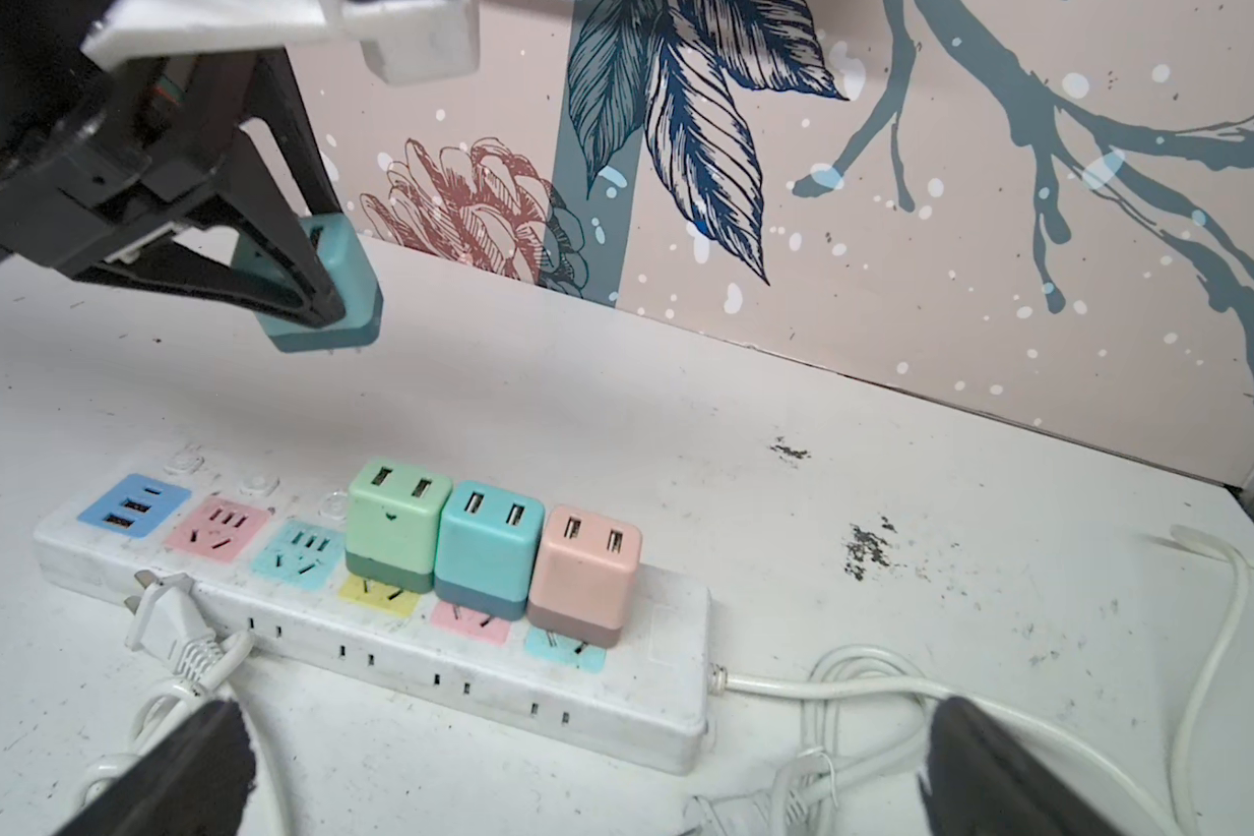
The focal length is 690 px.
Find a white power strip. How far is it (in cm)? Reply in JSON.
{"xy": [621, 703], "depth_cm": 27.0}
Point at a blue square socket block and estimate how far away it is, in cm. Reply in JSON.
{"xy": [139, 504], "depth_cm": 32.0}
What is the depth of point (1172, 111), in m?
0.50
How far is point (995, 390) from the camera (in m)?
0.61
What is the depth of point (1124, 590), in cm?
42.0
